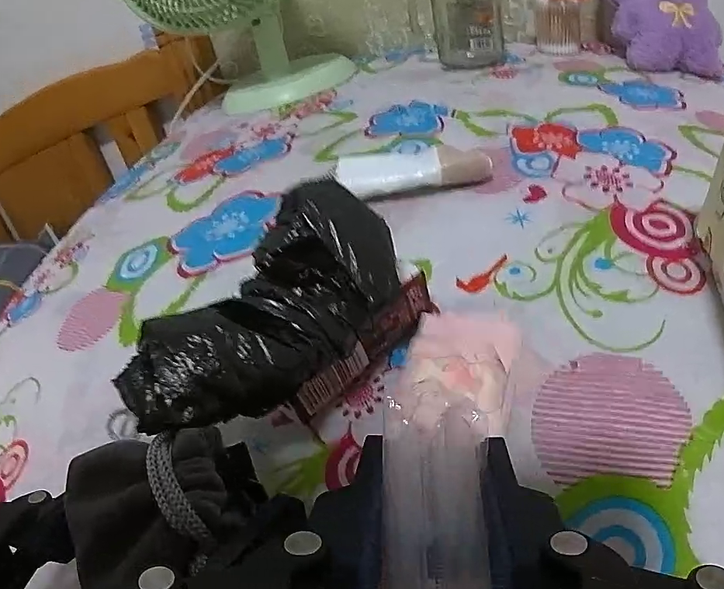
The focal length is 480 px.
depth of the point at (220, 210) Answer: 33.5 centimetres
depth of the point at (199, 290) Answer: 26.2 centimetres
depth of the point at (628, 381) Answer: 15.3 centimetres
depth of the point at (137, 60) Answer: 63.8 centimetres
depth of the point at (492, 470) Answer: 9.9 centimetres
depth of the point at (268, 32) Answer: 51.3 centimetres
